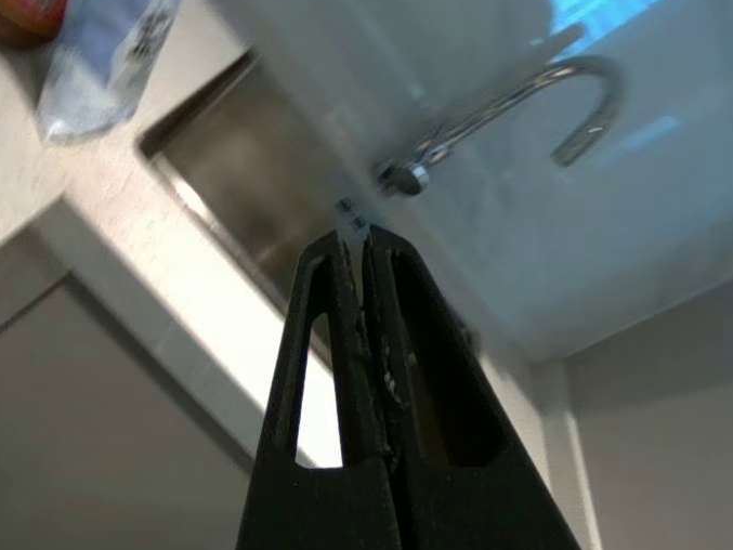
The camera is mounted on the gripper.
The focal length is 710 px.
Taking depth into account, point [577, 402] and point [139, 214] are 73.6 cm apart.
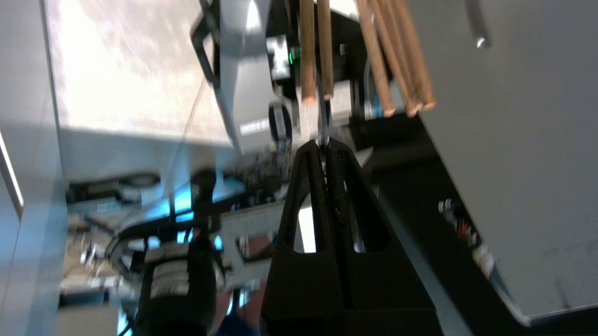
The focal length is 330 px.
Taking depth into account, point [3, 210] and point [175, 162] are 69.6 cm apart.
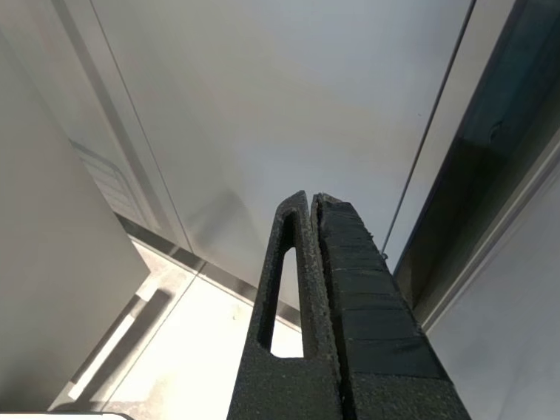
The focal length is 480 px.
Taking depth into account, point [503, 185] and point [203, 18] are 26.5 cm apart.
